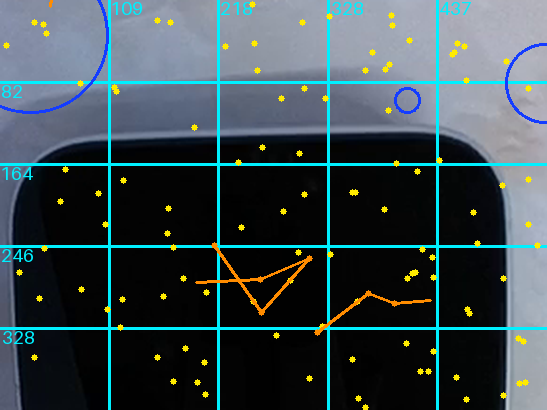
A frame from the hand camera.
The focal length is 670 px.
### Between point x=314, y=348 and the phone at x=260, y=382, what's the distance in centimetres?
0.9

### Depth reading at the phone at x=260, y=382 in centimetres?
8.8

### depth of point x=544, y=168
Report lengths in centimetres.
10.8

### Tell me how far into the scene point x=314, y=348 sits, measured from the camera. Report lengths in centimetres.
8.8

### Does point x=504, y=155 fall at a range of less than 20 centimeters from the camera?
yes

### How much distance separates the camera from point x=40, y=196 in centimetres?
8.9

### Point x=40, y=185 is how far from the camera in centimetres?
8.9

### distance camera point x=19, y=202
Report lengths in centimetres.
8.9

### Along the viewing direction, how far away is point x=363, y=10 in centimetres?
10.7

